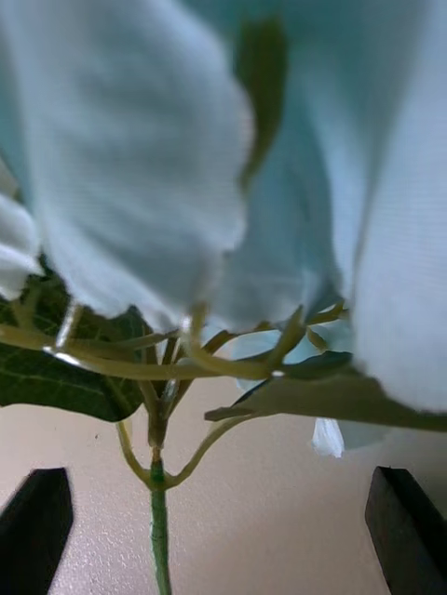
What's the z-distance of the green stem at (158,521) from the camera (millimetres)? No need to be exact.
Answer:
174
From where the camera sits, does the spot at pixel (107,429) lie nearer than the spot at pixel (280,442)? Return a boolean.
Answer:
False
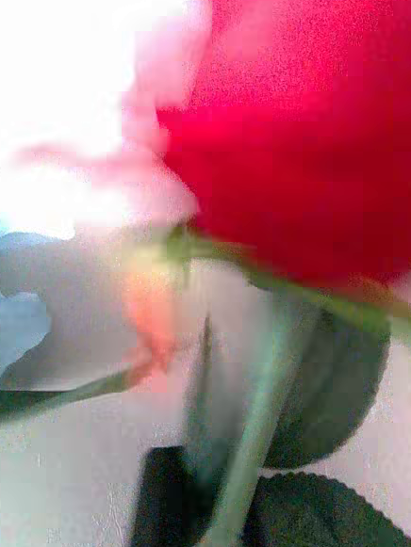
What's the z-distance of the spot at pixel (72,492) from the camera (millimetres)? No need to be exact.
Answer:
104
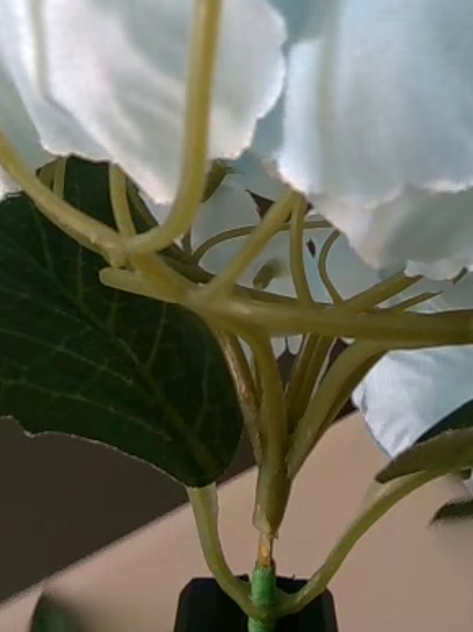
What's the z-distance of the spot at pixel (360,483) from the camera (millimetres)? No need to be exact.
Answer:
365
